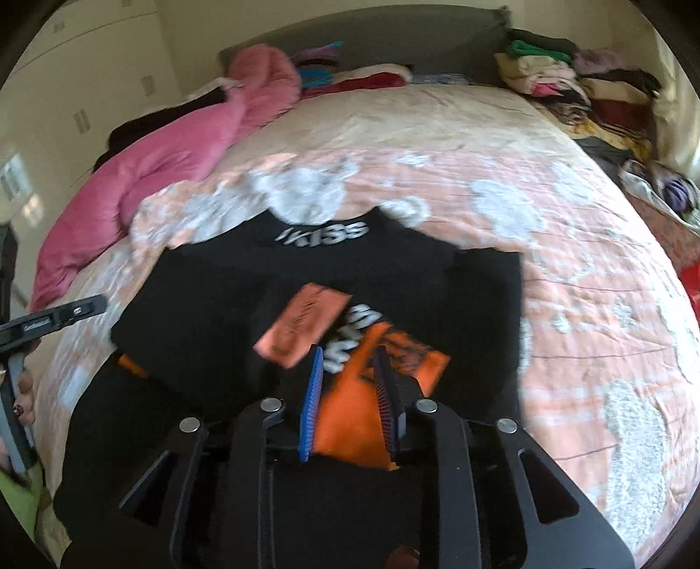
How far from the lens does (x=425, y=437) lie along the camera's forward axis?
0.069 metres

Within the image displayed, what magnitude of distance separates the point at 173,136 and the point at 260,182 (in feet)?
1.211

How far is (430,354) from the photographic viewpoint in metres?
0.158

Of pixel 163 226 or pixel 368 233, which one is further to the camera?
pixel 163 226

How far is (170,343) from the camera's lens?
0.622 feet

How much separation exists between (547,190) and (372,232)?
0.942 feet

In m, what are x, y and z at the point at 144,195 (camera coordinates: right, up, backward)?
(-0.461, 0.209, -0.456)

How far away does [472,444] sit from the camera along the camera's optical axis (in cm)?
6.5

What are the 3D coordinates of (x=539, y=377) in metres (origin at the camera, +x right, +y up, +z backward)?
(0.133, -0.062, -0.144)

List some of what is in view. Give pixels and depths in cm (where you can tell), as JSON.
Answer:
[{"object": "bedspread", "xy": [589, 284]}, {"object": "black shirt", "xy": [306, 281], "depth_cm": 22.7}]

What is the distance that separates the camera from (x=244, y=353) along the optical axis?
6.96 inches

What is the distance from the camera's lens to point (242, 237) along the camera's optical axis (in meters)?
0.287

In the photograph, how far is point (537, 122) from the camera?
53.3 centimetres

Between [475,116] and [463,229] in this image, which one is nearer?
[463,229]

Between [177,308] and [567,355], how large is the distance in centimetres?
33.6

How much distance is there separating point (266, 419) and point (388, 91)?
1380mm

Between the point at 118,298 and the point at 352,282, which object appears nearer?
the point at 352,282

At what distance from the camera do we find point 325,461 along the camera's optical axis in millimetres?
135
